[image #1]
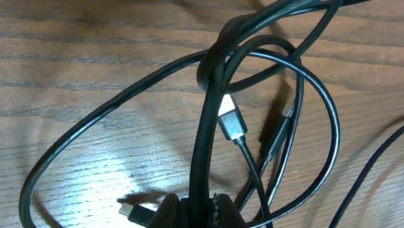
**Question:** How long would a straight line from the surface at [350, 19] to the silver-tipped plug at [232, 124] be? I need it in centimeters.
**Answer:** Approx. 11.5 cm.

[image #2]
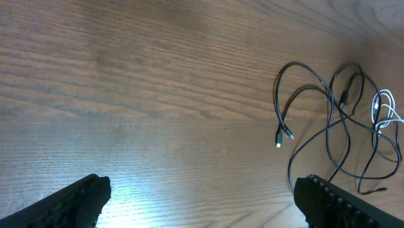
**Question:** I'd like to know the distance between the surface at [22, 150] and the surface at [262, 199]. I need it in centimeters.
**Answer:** Approx. 38.7 cm.

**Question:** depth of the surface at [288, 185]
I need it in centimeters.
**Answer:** Approx. 43.1 cm.

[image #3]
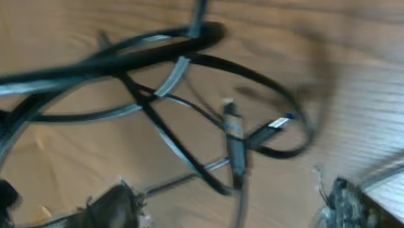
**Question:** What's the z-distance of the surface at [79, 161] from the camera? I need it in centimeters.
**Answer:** Approx. 70.3 cm.

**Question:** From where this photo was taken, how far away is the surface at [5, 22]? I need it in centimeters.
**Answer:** Approx. 79.2 cm.

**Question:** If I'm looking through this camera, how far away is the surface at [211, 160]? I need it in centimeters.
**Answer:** Approx. 33.9 cm.

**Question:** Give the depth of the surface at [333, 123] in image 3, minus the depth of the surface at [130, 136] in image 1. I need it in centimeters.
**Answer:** 4.3 cm.

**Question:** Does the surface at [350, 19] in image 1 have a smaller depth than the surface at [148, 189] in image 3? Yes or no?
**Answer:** Yes.

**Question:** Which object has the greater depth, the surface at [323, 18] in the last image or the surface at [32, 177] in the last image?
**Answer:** The surface at [32, 177] in the last image.

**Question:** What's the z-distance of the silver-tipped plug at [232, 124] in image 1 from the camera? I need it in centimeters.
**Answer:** Approx. 18.6 cm.

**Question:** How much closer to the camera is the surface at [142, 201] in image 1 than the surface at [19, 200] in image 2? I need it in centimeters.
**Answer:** 5.1 cm.

